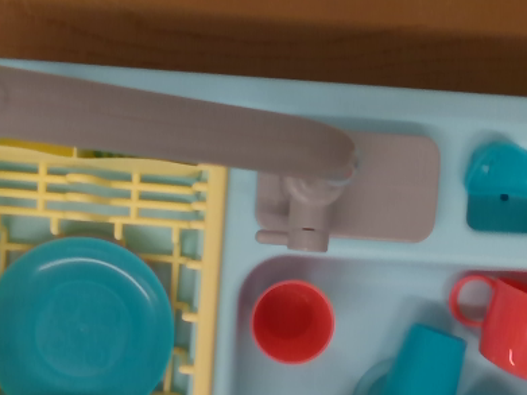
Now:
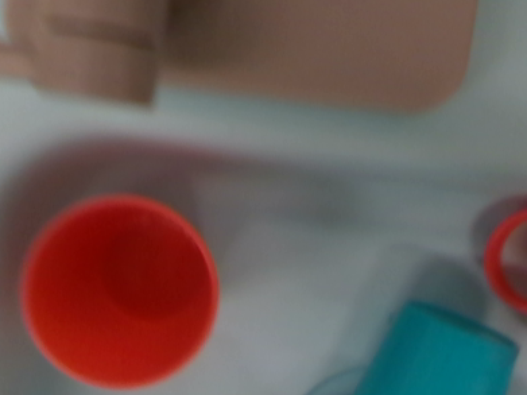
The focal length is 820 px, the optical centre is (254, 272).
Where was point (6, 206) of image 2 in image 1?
[243, 287]
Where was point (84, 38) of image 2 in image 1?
[310, 234]
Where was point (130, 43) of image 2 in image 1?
[323, 234]
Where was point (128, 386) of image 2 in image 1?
[296, 362]
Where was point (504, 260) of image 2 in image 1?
[458, 301]
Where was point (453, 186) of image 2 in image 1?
[432, 267]
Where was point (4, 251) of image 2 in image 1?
[241, 306]
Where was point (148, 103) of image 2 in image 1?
[326, 251]
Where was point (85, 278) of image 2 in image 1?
[261, 318]
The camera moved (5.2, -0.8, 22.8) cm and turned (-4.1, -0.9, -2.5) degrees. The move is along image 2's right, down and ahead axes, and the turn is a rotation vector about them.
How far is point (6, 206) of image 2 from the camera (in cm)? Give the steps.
Same point in image 1: (243, 287)
Lens distortion: small
Corrected for the turn = (243, 287) rotated by (4.1, 0.9, 2.5) degrees = (257, 228)
Parallax in x = 257 - 6 = 251 px
Pixels from centre = 257 - 254 = 3 px
Depth = (focal length × move right - pixels from centre × move ahead) / parallax = (820 × 5.2 - 3 × 22.8) / 251 = (4264 - 68.4) / 251 = 4195.6 / 251 = 16.7 cm
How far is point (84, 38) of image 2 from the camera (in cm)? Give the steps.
Same point in image 1: (310, 234)
Lens distortion: small
Corrected for the turn = (310, 234) rotated by (4.1, 0.9, 2.5) degrees = (326, 178)
Parallax in x = 326 - 84 = 242 px
Pixels from centre = 326 - 254 = 72 px
Depth = (focal length × move right - pixels from centre × move ahead) / parallax = (820 × 5.2 - 72 × 22.8) / 242 = (4264 - 1641.6) / 242 = 2622.4 / 242 = 10.8 cm
